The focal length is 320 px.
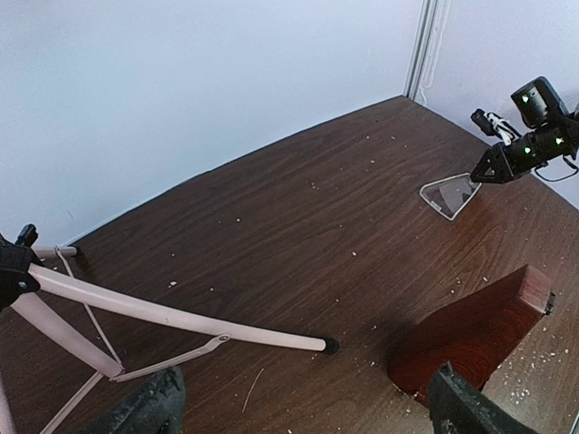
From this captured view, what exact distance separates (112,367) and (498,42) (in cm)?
92.2

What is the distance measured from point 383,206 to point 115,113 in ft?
1.437

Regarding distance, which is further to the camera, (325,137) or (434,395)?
(325,137)

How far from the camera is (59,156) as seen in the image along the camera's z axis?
37.1 cm

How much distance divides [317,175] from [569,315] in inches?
19.56

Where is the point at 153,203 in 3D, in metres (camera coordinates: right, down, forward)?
(-0.227, -0.023, 0.501)

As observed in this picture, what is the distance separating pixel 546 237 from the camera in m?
0.462

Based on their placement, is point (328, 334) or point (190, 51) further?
point (190, 51)

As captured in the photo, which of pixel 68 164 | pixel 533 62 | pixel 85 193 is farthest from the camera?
pixel 533 62

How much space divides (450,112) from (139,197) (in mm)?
792

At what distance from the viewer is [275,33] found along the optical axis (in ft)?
1.585

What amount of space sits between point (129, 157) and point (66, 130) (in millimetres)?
113

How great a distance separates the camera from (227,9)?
40.6 centimetres

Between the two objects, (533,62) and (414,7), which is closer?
(533,62)

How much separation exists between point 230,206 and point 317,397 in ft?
1.020

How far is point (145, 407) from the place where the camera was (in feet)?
0.228

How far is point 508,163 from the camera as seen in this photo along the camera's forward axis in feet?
1.427

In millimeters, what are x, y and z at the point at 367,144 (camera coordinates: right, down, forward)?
(158, -149, 625)

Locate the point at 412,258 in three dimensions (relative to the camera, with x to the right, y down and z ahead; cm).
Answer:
(17.8, 5.9, 43.3)

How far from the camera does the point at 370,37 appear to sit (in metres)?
0.616

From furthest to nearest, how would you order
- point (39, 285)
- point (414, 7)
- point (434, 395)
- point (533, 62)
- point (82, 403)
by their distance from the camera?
point (414, 7) → point (533, 62) → point (82, 403) → point (39, 285) → point (434, 395)

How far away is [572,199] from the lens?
0.544m

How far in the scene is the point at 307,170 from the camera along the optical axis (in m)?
0.562
